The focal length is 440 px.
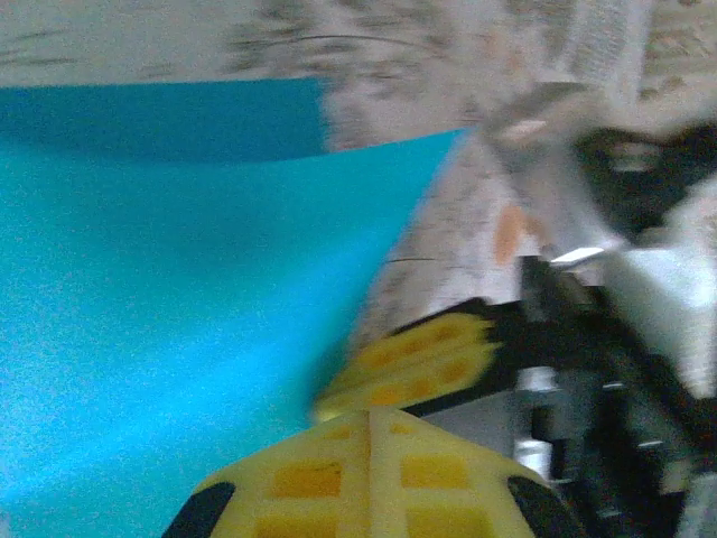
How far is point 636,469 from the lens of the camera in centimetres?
10.6

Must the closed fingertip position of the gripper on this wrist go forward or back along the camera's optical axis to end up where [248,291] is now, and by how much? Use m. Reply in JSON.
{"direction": "forward", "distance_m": 0.023}

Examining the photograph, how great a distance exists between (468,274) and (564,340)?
109mm

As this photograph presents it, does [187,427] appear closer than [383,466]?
No

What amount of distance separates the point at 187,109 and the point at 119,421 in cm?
7.0

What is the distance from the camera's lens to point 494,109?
0.209 metres

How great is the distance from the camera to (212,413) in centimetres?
11.5

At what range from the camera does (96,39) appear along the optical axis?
0.078 m

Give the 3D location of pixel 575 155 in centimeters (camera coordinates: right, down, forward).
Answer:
(4.5, -2.4, 9.1)

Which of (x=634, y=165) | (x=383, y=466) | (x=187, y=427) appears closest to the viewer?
(x=383, y=466)

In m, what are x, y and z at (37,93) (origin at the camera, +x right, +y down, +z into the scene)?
(-0.055, -0.030, 0.073)

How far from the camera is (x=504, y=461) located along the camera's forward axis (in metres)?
0.068

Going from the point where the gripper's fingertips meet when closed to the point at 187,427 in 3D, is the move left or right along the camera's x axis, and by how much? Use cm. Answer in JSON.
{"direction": "left", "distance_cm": 4.6}

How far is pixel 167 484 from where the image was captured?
0.109 metres

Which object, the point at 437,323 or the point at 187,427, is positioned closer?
the point at 187,427

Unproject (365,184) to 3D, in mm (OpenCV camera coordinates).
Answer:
(1, -28, 145)

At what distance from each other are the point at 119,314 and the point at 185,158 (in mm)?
36

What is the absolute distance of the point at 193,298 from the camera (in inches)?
4.10

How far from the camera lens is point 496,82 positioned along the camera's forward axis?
0.673ft

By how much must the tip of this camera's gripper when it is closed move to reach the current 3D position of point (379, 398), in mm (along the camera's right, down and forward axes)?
(3, 5, 39)

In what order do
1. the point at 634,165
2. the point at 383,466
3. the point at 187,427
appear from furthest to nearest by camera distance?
the point at 187,427
the point at 634,165
the point at 383,466

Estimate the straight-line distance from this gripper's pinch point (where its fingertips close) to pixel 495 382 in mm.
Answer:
38

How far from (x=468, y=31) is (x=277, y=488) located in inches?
7.10

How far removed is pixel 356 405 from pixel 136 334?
0.227 ft

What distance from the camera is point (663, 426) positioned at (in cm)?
9.6

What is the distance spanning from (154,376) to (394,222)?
97 mm
